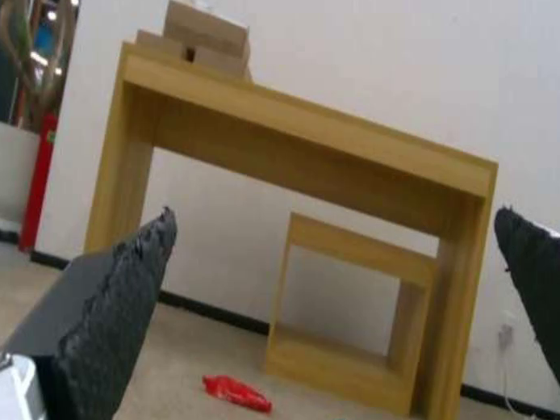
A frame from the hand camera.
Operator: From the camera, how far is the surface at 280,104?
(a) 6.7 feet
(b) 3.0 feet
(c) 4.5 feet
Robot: (c) 4.5 feet
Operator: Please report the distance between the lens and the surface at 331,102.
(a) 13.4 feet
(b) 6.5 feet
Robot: (b) 6.5 feet
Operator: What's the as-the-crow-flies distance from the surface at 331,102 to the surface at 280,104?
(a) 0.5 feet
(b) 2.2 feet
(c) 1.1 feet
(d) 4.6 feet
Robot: (b) 2.2 feet
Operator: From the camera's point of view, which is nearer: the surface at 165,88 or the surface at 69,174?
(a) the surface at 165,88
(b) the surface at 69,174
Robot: (a) the surface at 165,88
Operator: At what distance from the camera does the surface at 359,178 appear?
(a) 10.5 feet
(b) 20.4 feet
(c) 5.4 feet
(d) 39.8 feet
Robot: (c) 5.4 feet
